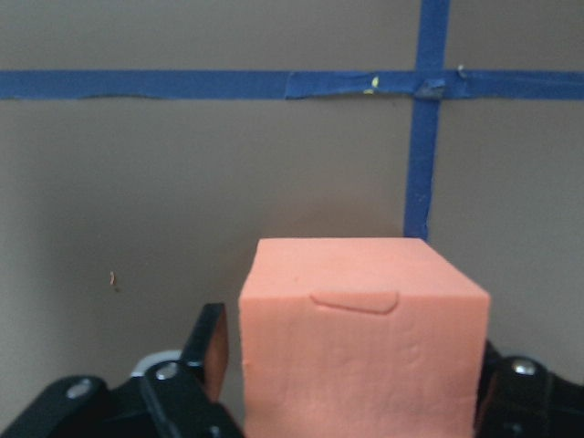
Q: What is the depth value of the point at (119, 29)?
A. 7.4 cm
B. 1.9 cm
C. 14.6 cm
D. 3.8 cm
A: C.
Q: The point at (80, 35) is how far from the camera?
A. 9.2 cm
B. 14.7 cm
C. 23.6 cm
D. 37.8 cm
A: B.
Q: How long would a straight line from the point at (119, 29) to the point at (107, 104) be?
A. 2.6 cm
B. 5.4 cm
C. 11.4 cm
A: A.
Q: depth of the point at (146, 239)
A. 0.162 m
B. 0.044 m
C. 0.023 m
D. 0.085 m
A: A.
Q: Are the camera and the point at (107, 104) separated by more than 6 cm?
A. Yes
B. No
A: A.
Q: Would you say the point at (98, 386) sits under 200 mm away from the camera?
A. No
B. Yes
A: B.
